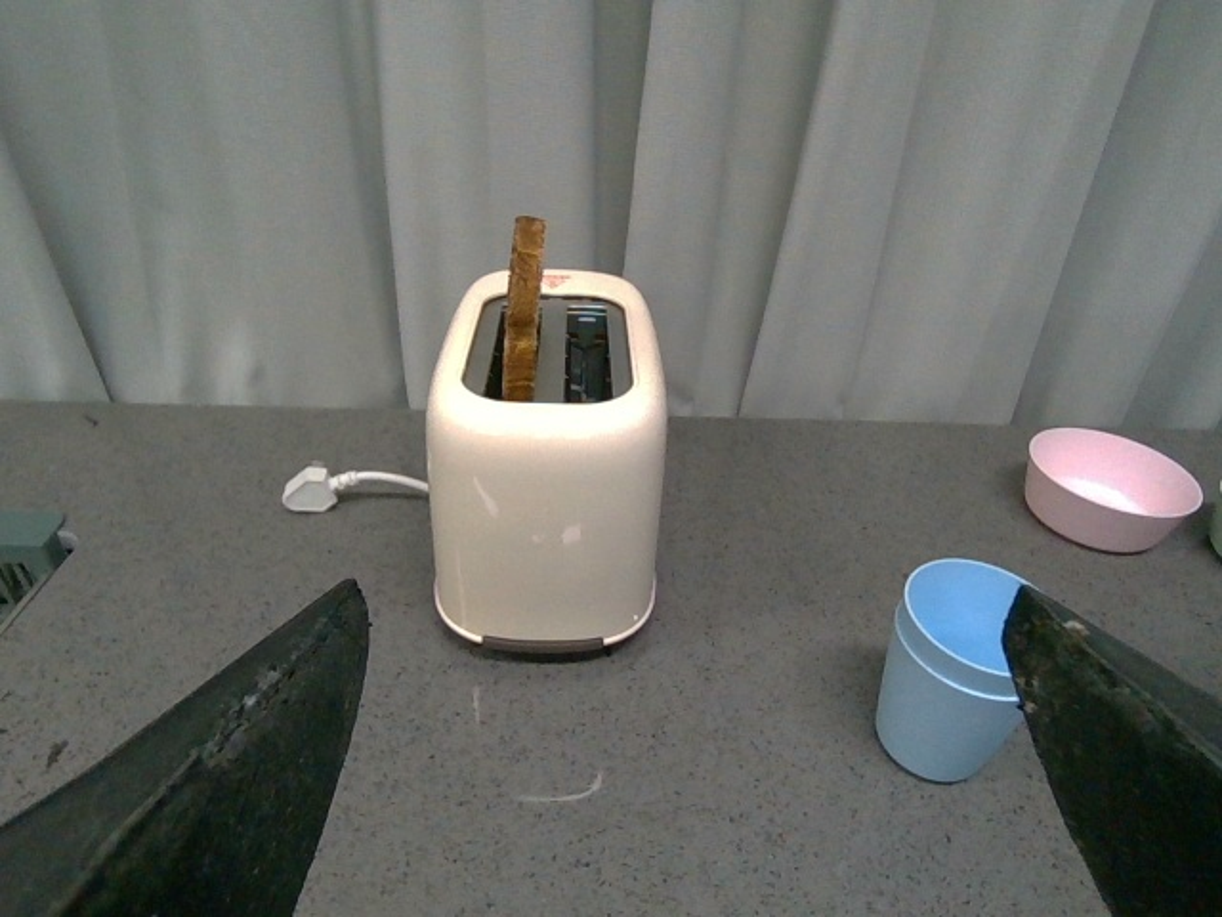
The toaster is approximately 12.1 cm in width.
